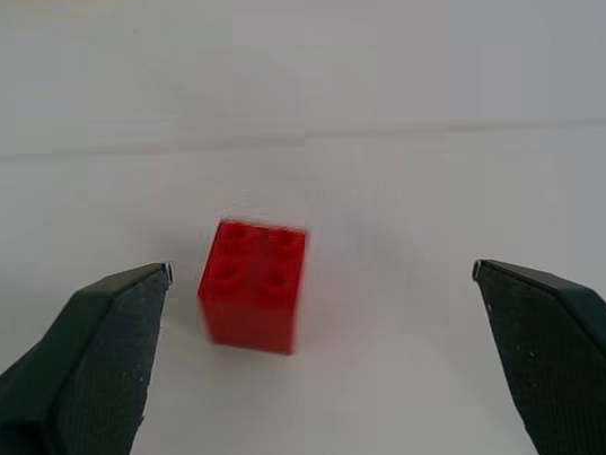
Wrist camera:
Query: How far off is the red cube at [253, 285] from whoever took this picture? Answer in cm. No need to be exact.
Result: 14 cm or so.
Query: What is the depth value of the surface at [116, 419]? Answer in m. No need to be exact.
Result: Estimated at 0.07 m.
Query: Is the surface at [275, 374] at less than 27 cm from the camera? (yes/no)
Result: Yes.
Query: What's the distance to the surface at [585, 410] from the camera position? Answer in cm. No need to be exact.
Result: 7 cm, roughly.
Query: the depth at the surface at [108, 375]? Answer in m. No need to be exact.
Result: Looks like 0.07 m.
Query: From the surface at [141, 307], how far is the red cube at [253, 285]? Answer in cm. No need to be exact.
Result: Around 6 cm.
